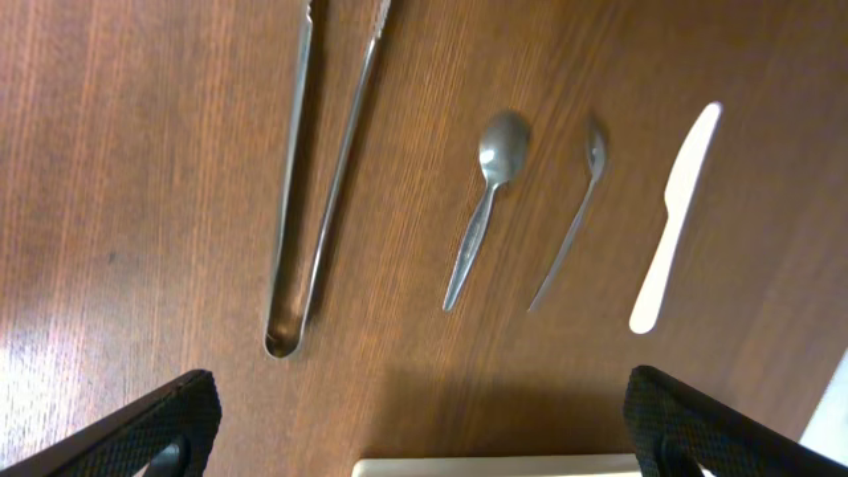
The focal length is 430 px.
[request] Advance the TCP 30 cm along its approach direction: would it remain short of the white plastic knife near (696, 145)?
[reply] no
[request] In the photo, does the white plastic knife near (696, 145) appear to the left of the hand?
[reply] no
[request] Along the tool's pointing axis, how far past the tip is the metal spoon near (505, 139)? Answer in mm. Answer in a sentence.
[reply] To be level with the metal spoon near (505, 139), the gripper must still advance 192 mm.
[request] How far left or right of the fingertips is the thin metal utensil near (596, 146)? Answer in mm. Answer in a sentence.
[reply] For the fingers to line up with the thin metal utensil near (596, 146), the hand should shift 113 mm to the right.
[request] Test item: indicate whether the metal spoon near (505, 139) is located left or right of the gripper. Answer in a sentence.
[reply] For alignment with the metal spoon near (505, 139), the direction of travel is right.
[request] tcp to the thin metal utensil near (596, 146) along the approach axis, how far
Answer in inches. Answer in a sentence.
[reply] Projected onto the approach axis, the distance from the fingertips to the thin metal utensil near (596, 146) comes to 8.3 in.
